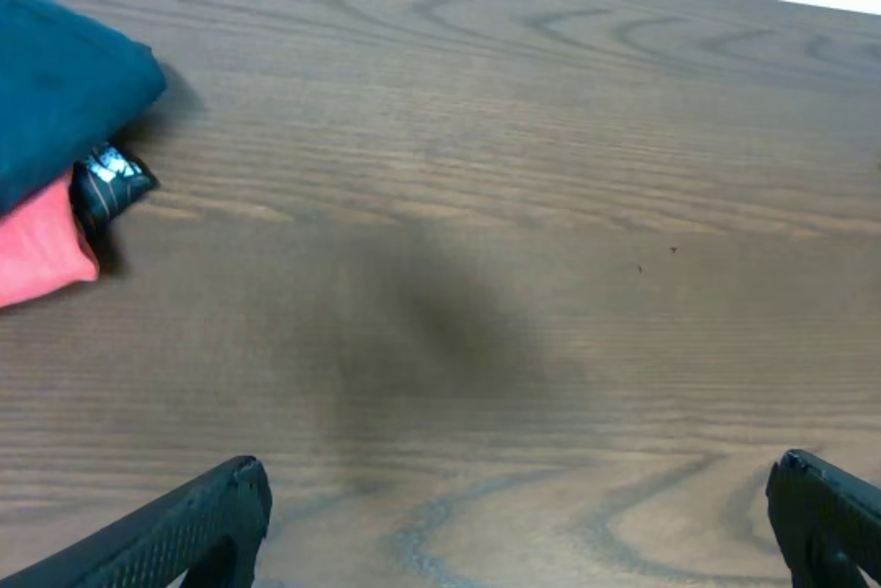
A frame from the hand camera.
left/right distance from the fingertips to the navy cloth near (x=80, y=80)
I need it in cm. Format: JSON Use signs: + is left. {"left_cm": 25}
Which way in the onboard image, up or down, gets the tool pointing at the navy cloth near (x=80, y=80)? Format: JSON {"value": "up"}
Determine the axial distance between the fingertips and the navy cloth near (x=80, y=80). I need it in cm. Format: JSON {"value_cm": 26}
